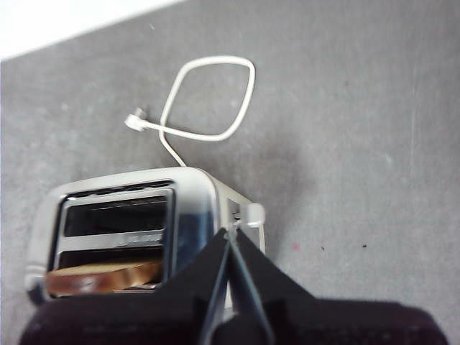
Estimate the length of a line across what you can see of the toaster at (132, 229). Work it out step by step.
Actual size: about 28.8 cm
Endpoints: (29, 246), (263, 209)
Size in pixels = sqrt((263 - 29)^2 + (246 - 209)^2) = 237 px
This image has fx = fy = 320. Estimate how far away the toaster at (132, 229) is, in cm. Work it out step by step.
Distance from the camera = focal length * actual size / size in pixels = 320 * 28.8 / 237 = 38.9 cm
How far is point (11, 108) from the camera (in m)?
0.809
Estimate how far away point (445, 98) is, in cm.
44.6
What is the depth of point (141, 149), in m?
0.616
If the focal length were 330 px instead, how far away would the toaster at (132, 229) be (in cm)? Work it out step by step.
Distance from the camera = focal length * actual size / size in pixels = 330 * 28.8 / 237 = 40.1 cm
